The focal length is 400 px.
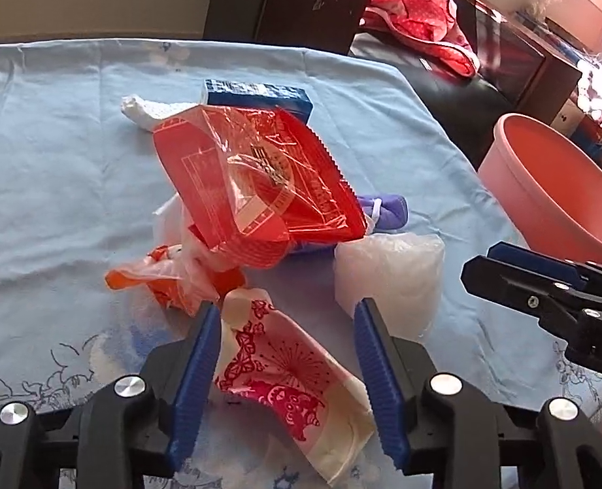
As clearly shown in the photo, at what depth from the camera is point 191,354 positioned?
0.092 meters

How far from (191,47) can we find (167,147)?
231mm

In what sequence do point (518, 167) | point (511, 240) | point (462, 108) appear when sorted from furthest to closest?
point (462, 108) → point (518, 167) → point (511, 240)

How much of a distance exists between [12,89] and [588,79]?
185.8 centimetres

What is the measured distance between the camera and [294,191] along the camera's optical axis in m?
0.198

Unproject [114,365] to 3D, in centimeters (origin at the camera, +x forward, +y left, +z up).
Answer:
(16.8, 8.6, -5.8)

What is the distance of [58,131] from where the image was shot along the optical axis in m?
0.248

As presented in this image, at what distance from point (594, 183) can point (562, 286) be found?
1.333ft

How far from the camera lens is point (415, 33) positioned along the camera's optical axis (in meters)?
0.965

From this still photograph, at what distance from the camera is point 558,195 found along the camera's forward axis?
0.470m

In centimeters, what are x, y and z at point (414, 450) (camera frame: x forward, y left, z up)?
(6.8, -2.2, -3.9)

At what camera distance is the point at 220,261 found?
7.14 inches

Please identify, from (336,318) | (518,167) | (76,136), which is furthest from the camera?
(518,167)

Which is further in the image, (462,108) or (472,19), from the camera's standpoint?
(472,19)

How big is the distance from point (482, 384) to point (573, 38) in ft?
6.648

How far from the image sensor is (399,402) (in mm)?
78

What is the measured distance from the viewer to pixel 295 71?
0.390 m

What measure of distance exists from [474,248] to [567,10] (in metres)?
2.160

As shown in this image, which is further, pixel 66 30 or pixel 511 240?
pixel 66 30

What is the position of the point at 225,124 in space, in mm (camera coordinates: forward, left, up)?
(188, 37, 58)

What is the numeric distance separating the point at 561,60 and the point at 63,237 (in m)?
1.111

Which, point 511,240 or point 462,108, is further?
point 462,108

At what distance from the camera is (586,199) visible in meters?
0.440
